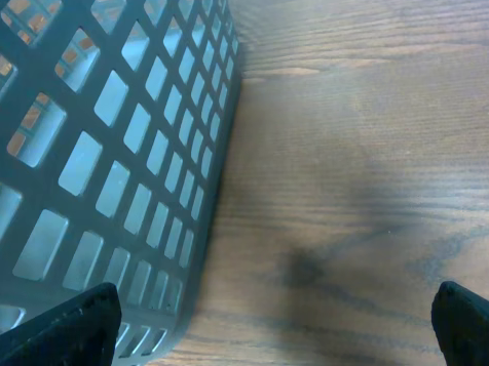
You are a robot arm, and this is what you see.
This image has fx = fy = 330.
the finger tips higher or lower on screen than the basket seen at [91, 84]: lower
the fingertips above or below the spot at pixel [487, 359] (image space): above
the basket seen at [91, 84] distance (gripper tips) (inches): 4
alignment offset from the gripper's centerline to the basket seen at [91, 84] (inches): 3 to the left, then 2 up
